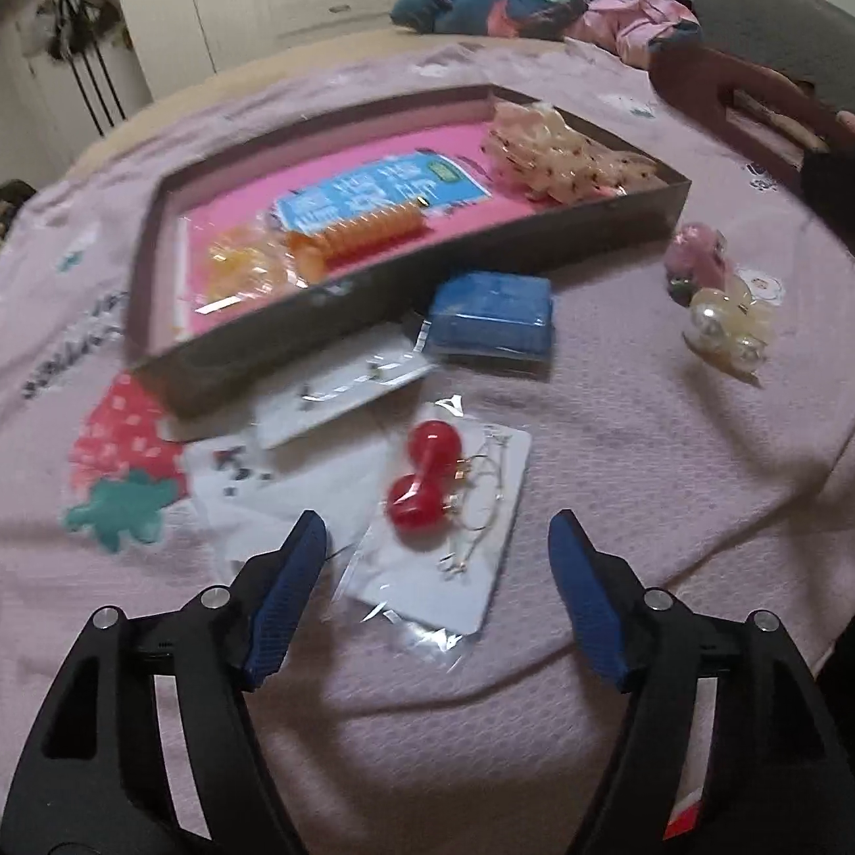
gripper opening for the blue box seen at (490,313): 1.7 inches.
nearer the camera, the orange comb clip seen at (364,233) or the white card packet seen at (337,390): The white card packet.
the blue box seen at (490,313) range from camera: 5.4 inches.
